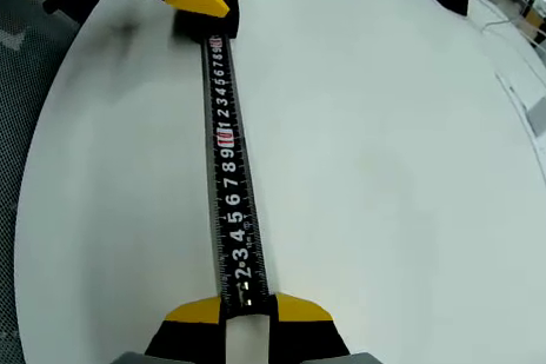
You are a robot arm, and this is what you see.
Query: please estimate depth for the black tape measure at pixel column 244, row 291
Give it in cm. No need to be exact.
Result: 11 centimeters
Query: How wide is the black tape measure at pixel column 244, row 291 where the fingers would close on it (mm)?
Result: 21 millimeters
